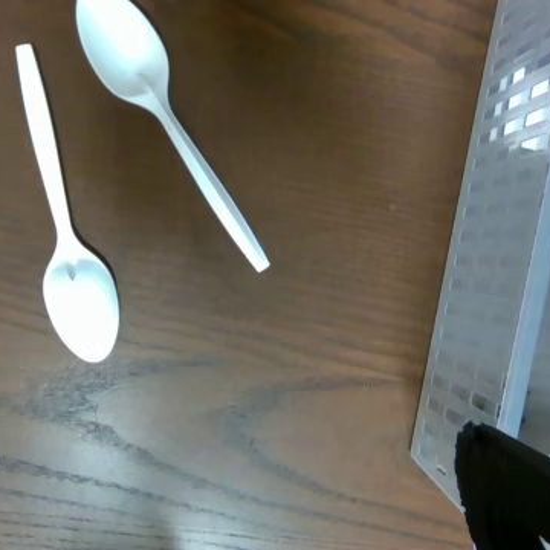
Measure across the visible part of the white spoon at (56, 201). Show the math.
Actual size ≈ 16.8 cm
Endpoints: (18, 47), (97, 361)
Size in the image = sqrt((97 - 18)^2 + (361 - 47)^2) = 324 px
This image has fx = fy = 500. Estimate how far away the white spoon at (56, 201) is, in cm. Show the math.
Distance from the camera = focal length * actual size / size in the image = 500 * 16.8 / 324 = 25.9 cm
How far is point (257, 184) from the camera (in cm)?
27.3
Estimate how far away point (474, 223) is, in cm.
26.5
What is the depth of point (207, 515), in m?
0.279
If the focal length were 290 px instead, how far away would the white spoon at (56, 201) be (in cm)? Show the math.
Distance from the camera = focal length * actual size / size in the image = 290 * 16.8 / 324 = 15.0 cm
